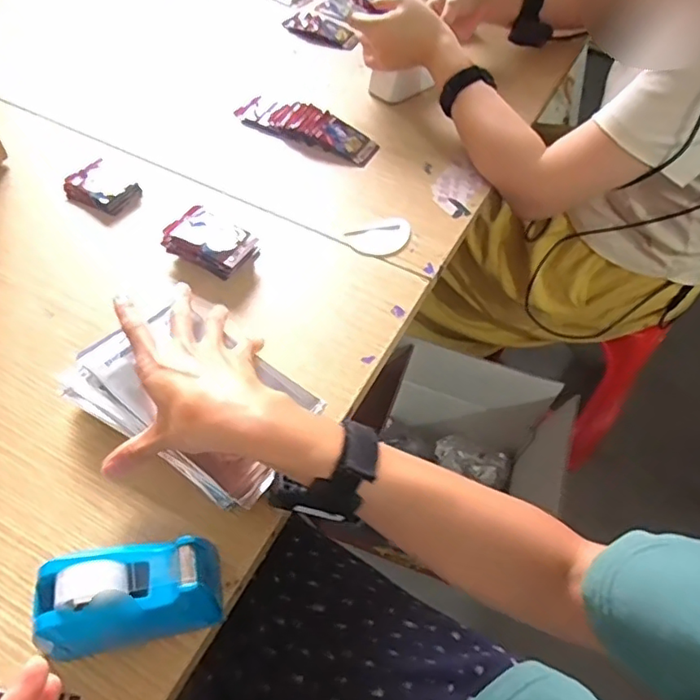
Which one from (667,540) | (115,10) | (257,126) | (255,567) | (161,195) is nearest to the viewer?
(667,540)

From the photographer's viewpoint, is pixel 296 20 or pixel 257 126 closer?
pixel 257 126

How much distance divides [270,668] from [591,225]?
2.452 ft

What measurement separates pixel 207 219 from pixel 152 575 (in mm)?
353

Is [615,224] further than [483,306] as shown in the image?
No

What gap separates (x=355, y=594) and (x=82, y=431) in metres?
0.295

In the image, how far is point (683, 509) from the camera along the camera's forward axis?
3.936 ft

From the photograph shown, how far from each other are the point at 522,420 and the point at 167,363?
0.940 meters

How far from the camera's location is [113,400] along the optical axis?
449 millimetres

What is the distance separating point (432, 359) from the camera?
1.104m

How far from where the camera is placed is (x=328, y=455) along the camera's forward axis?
1.201 ft

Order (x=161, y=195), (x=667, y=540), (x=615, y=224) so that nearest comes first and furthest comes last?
1. (x=667, y=540)
2. (x=161, y=195)
3. (x=615, y=224)

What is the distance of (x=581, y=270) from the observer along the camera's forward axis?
2.914 feet

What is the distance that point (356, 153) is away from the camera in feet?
2.320

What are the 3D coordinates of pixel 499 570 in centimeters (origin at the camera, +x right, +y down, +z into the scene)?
(9.9, 14.6, 38.0)

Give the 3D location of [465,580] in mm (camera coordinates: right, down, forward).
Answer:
(78, 156, 388)

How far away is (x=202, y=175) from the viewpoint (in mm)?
709

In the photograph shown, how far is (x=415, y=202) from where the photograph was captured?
672mm

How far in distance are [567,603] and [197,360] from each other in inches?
11.74

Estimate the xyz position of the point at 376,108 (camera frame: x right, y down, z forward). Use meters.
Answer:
(0.036, -0.328, 0.779)

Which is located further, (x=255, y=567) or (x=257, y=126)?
(x=257, y=126)

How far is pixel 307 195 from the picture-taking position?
0.691 m

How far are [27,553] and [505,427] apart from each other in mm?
979
